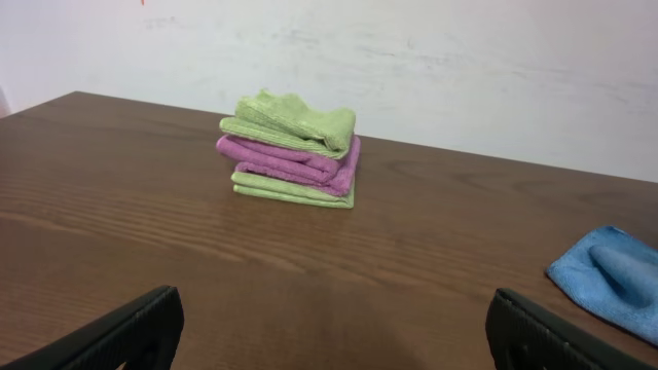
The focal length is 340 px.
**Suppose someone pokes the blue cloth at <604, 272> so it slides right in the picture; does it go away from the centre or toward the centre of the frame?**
away from the centre

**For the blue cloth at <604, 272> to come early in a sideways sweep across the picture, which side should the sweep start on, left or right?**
right

